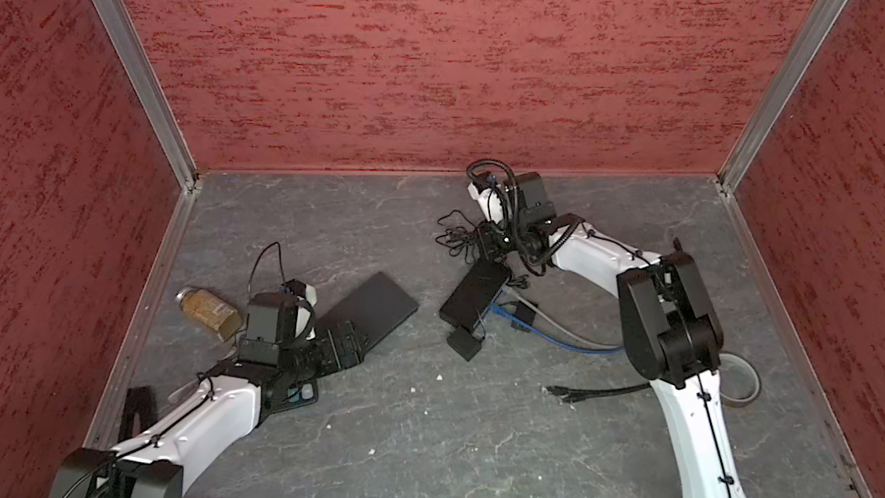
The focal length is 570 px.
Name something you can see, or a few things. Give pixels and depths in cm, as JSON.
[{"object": "glass jar with brown contents", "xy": [217, 316], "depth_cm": 95.7}, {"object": "black calculator", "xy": [302, 390], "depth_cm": 90.7}]
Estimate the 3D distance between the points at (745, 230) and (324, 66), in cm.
94.3
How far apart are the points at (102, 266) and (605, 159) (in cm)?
100.1
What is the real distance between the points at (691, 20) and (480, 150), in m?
0.464
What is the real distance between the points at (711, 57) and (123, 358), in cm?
120.0
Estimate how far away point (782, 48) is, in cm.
104.6
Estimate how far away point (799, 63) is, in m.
1.042
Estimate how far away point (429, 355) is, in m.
0.969
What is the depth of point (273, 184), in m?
1.228
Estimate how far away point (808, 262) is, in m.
1.025
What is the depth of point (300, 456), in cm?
85.8
